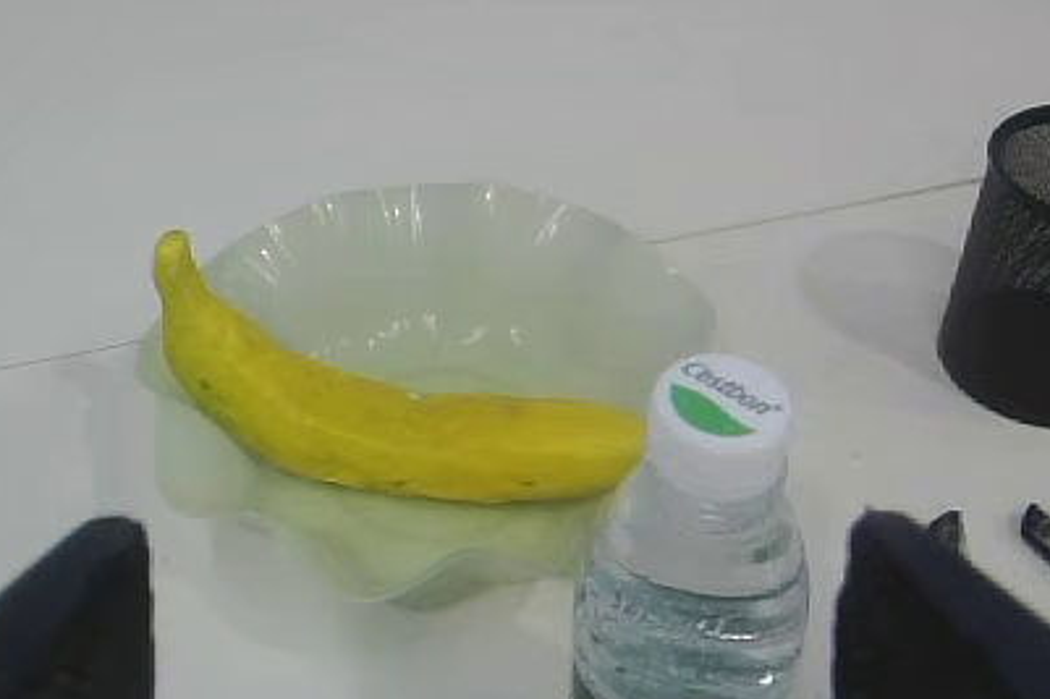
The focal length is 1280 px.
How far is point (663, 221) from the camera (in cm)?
62.8
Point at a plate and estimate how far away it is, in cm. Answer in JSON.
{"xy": [420, 257], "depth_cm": 55.8}
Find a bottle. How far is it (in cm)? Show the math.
Location: (684, 653)
Edge pixels: (582, 576), (806, 631)
Size in pixels = √((806 - 582)² + (631 - 576)²) = 231 px
Real size ≈ 5.7 cm
Distance = focal length × real size / size in pixels = 1280 × 5.7 / 231 = 31.6 cm
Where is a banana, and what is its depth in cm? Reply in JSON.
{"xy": [375, 425], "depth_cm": 48.0}
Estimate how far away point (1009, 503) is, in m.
0.491
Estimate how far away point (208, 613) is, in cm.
45.5
